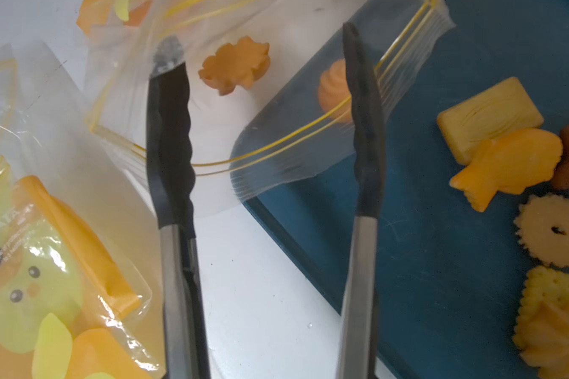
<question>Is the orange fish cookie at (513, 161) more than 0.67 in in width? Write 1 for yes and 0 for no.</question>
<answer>1</answer>
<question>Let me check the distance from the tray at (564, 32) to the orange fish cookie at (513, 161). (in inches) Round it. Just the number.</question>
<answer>4</answer>
